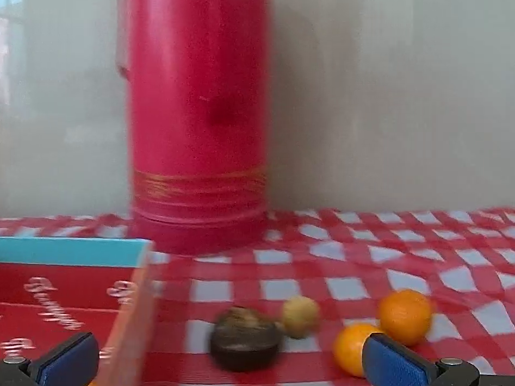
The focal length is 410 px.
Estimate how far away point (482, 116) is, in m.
0.488
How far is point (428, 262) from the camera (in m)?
0.356
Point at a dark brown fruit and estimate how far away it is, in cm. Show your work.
Pixel: (244, 345)
Edges: (211, 329), (277, 354)
Span in the image = sqrt((277 - 211)**2 + (354 - 329)**2) = 71 px
True span ~ 4.3 cm
Depth = focal length * true span / span in the image = 410 * 4.3 / 71 = 24.8 cm
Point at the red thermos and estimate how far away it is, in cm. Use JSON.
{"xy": [199, 80], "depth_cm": 32.3}
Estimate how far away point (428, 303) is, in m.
0.246
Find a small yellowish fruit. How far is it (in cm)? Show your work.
Pixel: (300, 317)
Edges: (295, 338), (304, 296)
Span in the image = sqrt((304 - 295)**2 + (338 - 296)**2) = 43 px
True span ~ 2.8 cm
Depth = focal length * true span / span in the image = 410 * 2.8 / 43 = 26.7 cm
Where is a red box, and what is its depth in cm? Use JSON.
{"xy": [14, 314], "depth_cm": 27.4}
